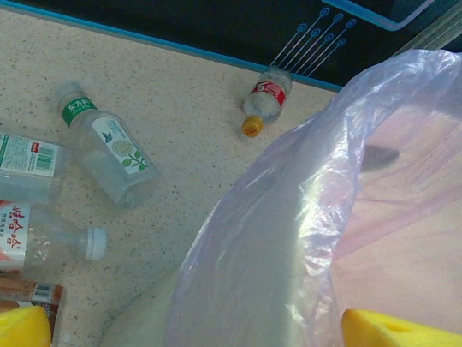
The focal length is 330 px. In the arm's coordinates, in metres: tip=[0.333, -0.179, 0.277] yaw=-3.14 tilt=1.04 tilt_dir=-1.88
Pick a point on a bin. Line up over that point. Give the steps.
Bin: pixel (257, 282)
Where the gripper would land: (192, 326)
Gap right in the image: about 0.005 m
Gap up in the image: about 0.007 m
Image right, in the arm's axes = (cos(yaw), sin(yaw)) = (cos(-3.14), sin(-3.14)) = (-1.000, -0.002)
Image up, in the arm's axes = (-sin(yaw), cos(yaw)) = (0.002, -1.000)
Move = gap right * image right + gap up * image up = 0.005 * (-1.000, -0.002) + 0.007 * (0.002, -1.000) = (-0.005, -0.007) m
Goal = tip + move = (0.333, -0.179) + (-0.005, -0.007) = (0.328, -0.186) m
Distance to move = sqrt((-0.005)^2 + (-0.007)^2) = 0.009 m
Lined up before moving (within 0.02 m)? 0.009 < 0.02, so yes
